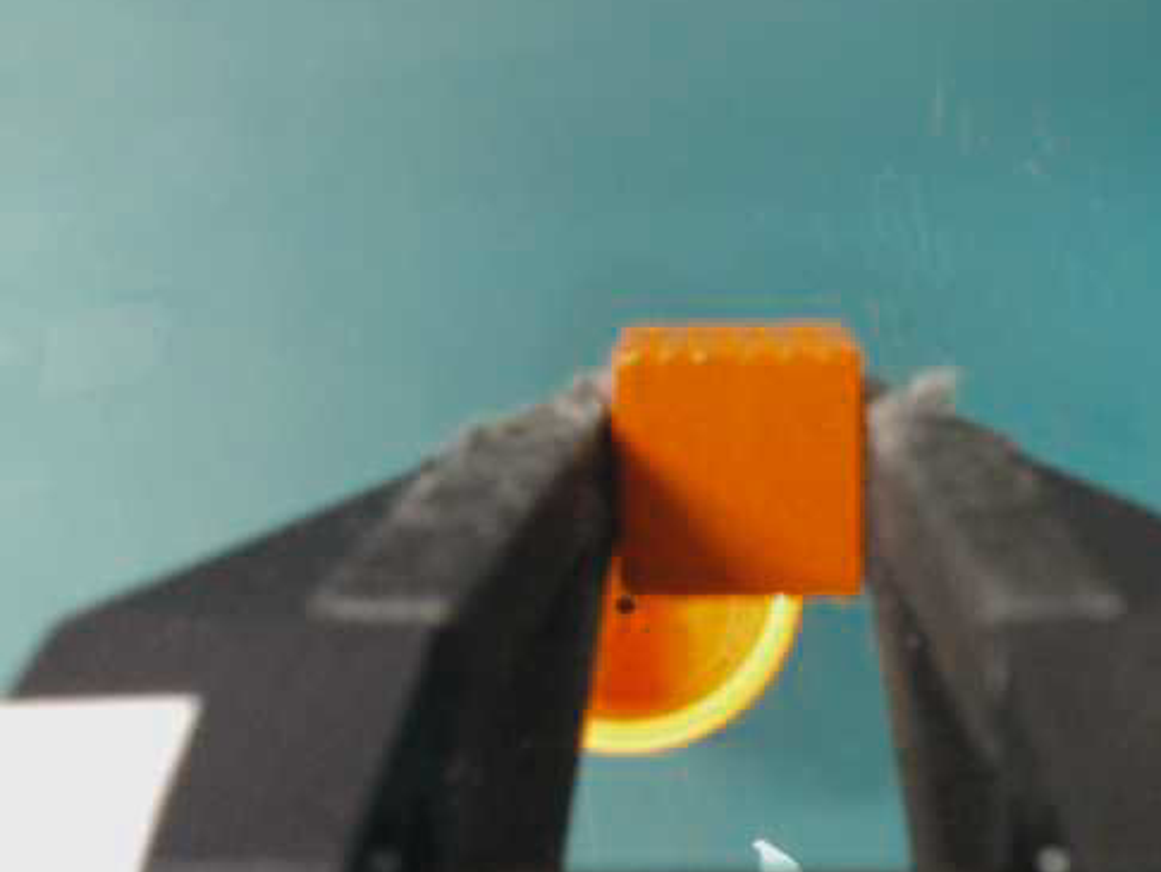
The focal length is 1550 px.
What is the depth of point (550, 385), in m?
0.317
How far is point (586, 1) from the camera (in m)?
0.339
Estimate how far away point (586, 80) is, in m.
0.335
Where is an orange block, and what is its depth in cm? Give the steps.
Pixel: (736, 457)
Edges: (738, 326), (738, 593)
Size in the image = 593 - 326 = 267 px
True size ~ 2.4 cm
Depth = focal length * true size / size in the image = 1550 * 2.4 / 267 = 13.9 cm
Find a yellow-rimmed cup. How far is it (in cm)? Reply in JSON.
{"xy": [696, 672], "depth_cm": 27.8}
